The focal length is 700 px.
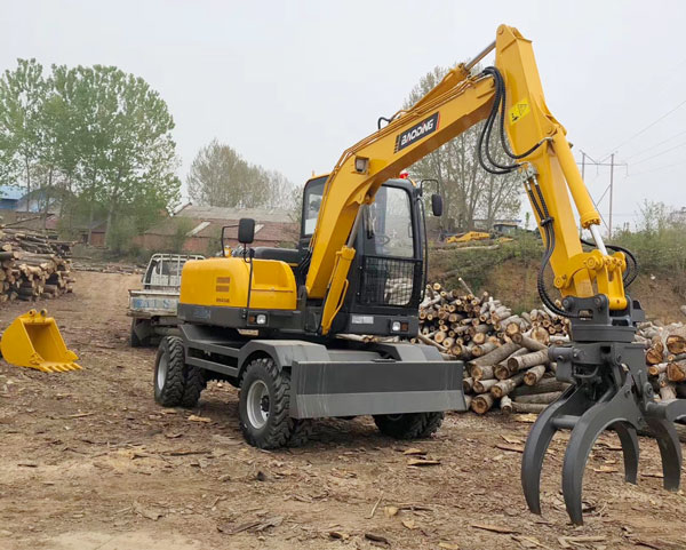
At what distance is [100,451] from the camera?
21.2ft

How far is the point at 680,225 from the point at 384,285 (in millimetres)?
14143

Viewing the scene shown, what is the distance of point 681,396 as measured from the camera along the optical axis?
850cm

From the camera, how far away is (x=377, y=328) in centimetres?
751

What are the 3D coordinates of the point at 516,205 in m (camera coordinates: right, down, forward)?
(7.40, -2.98, 30.09)

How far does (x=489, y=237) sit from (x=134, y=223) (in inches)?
1018

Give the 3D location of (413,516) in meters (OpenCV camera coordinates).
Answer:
(0.49, 1.69, 4.94)

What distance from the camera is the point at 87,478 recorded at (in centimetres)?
562

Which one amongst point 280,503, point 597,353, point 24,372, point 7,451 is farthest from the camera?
point 24,372

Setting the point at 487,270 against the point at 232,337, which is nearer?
the point at 232,337

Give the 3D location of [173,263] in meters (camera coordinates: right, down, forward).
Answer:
(-3.83, -0.26, 15.90)

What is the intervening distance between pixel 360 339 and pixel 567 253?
3895mm

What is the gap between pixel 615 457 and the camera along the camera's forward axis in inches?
278

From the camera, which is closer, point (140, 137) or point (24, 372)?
point (24, 372)

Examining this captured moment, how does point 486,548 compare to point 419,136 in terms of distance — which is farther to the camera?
point 419,136

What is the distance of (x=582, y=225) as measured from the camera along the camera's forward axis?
4.89 metres

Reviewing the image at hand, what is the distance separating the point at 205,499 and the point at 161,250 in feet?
127

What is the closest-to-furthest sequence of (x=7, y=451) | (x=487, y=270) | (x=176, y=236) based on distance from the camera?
1. (x=7, y=451)
2. (x=487, y=270)
3. (x=176, y=236)

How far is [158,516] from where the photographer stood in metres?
4.75

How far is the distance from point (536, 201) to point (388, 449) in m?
3.09

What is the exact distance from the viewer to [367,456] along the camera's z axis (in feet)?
22.1

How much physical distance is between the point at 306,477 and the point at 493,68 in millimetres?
3703

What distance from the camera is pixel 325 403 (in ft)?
21.3
